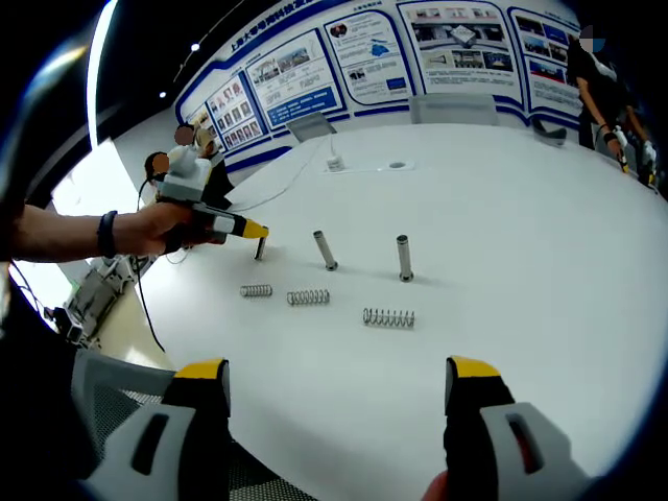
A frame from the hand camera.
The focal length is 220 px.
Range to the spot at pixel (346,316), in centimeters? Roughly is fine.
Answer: 23 centimetres
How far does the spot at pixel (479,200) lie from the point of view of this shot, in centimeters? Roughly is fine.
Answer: 31 centimetres
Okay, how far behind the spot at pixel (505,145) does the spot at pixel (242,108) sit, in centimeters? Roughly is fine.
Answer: 192 centimetres
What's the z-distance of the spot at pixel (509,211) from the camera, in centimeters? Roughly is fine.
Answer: 27 centimetres
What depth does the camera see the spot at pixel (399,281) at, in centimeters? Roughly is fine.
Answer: 24 centimetres
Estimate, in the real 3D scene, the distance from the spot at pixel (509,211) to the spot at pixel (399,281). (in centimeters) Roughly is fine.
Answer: 23 centimetres
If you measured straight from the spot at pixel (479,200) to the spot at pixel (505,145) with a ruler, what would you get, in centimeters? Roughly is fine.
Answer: 42 centimetres
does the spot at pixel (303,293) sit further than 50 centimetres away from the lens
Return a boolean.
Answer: False
